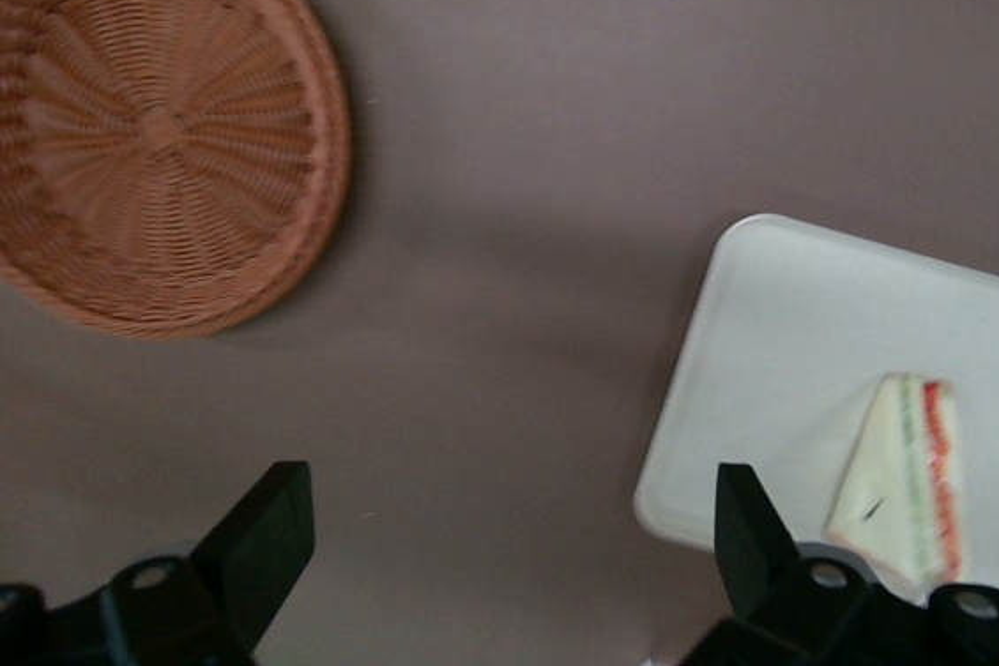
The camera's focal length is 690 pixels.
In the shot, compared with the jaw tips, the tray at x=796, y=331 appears higher.
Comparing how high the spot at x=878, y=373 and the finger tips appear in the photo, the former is higher.
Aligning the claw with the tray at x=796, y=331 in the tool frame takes 18.0 centimeters right and 6.2 centimeters down.
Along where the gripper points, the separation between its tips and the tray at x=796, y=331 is 33.3 centimeters.
